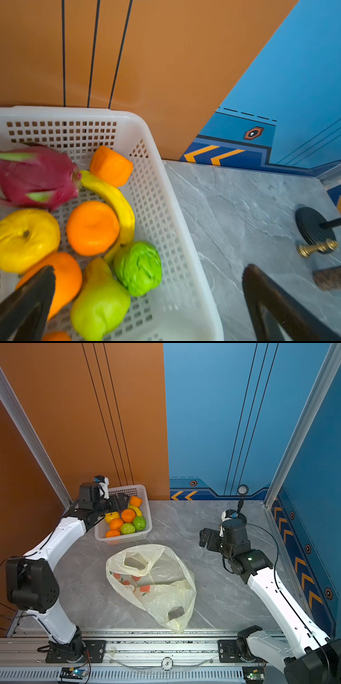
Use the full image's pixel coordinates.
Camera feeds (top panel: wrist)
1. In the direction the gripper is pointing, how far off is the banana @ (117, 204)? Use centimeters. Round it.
Approximately 20 cm.
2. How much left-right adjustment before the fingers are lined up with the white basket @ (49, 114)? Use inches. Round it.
6 in to the left, more or less.
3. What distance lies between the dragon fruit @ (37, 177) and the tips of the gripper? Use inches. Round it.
9 in in a straight line.
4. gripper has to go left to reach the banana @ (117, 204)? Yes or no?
Yes
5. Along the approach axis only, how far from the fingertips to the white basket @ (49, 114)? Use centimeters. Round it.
Still 22 cm.
